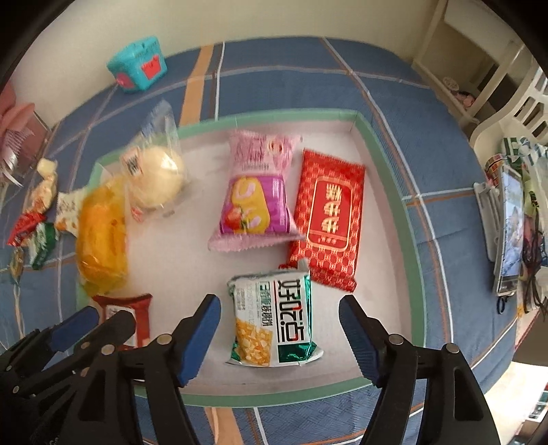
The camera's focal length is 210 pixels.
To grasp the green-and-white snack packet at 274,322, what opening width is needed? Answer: 4.9 cm
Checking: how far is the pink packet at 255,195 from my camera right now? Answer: 13.5 cm
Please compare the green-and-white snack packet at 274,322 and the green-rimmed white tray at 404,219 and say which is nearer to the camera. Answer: the green-and-white snack packet
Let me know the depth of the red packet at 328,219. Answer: 15.9 cm
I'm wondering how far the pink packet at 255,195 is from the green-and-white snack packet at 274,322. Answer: 8.3 cm
